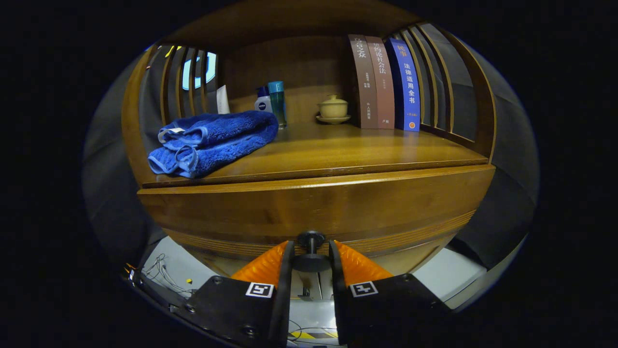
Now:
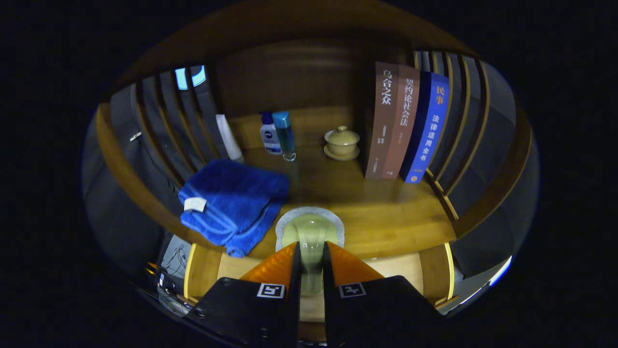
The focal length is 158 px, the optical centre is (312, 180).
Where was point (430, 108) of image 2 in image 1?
[398, 59]
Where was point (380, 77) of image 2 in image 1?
[353, 42]
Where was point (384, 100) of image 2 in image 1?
[360, 55]
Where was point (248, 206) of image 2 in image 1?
[229, 122]
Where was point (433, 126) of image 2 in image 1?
[408, 72]
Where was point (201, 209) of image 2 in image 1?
[173, 132]
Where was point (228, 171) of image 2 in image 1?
[217, 116]
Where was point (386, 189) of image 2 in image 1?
[386, 132]
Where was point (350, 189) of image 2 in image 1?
[347, 132]
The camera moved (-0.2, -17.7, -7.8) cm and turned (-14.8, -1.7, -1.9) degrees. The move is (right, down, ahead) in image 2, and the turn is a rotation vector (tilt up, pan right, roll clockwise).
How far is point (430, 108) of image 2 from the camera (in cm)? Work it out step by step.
In image 1: (398, 59)
Lens distortion: too large to triangulate
Depth by eye ~ 17.3 cm
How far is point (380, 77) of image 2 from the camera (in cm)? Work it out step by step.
In image 1: (353, 42)
Lens distortion: too large to triangulate
Depth by eye ~ 16.9 cm
